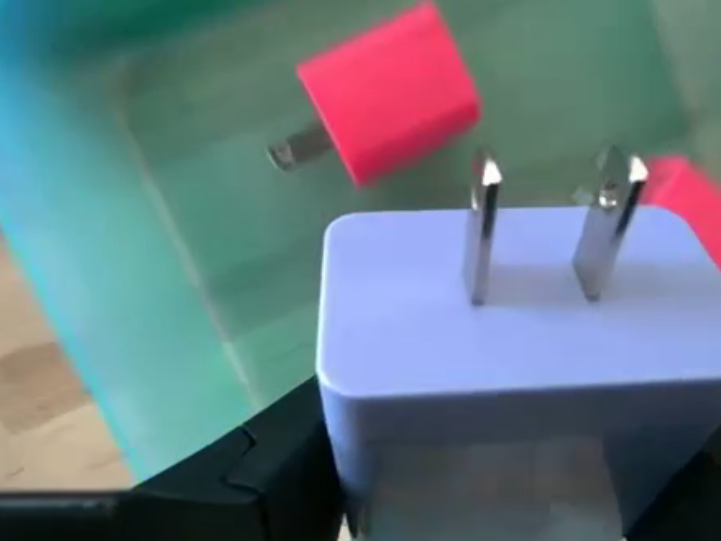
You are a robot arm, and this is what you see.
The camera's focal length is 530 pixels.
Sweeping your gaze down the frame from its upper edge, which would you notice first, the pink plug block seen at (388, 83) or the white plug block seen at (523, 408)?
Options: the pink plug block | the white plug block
the pink plug block
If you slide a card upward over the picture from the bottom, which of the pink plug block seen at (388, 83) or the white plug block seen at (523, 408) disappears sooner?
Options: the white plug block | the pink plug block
the white plug block
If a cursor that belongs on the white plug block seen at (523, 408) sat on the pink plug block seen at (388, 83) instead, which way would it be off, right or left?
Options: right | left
left
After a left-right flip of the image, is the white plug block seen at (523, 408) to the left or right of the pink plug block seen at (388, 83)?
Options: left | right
left
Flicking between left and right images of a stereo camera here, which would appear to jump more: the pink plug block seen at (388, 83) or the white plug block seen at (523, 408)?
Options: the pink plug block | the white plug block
the white plug block
